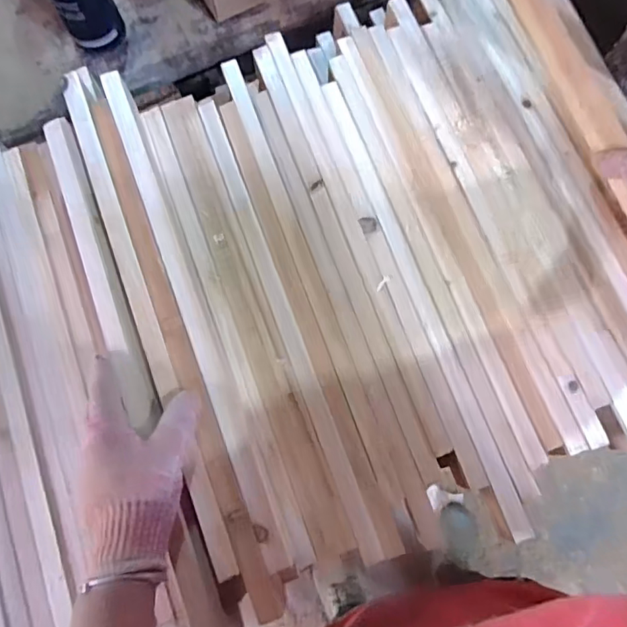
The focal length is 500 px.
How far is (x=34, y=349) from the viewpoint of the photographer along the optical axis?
0.48 m

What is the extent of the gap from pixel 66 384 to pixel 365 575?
0.98 meters

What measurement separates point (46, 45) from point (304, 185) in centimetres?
48.4

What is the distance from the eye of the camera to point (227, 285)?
502 mm

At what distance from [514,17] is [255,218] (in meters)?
0.40

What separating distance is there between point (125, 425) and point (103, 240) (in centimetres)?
17.4

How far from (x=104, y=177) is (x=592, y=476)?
1.37 metres

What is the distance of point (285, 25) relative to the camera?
72.6 centimetres

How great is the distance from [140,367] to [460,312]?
30.4 cm

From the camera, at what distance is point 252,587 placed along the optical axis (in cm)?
39.1

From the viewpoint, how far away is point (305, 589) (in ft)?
4.00

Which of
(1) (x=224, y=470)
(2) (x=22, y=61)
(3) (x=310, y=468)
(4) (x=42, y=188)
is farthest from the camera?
(2) (x=22, y=61)

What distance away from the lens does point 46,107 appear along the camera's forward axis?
69.2 centimetres

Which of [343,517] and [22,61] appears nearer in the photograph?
[343,517]

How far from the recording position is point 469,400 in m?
0.47

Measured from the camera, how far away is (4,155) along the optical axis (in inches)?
21.29

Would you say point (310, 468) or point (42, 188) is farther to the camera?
point (42, 188)

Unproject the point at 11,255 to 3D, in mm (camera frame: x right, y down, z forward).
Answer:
(-309, -60, 510)

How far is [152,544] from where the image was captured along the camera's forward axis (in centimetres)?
36.5

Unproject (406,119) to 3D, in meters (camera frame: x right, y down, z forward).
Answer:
(0.102, -0.213, 0.545)

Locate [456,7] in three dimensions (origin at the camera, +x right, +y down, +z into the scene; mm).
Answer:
(170, -363, 590)

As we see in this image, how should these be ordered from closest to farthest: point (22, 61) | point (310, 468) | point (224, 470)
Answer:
point (224, 470), point (310, 468), point (22, 61)

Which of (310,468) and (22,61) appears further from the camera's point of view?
(22,61)
